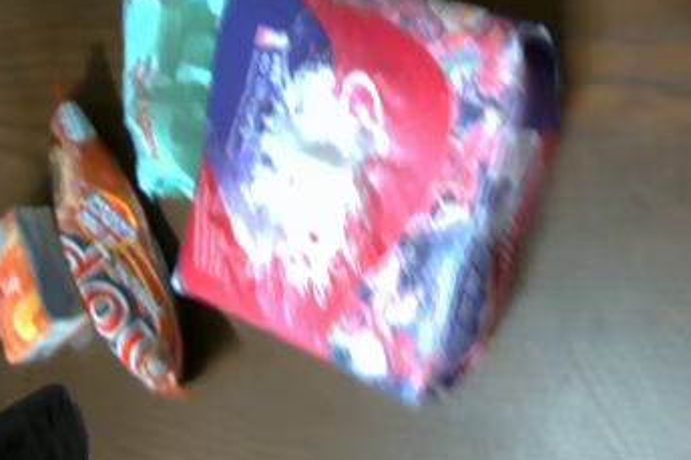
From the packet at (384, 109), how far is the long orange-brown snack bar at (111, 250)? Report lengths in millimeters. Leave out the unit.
193
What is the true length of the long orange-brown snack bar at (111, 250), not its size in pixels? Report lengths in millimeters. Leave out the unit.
149
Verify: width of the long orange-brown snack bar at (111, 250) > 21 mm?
yep
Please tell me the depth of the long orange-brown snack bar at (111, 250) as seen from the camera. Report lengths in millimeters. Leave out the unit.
321
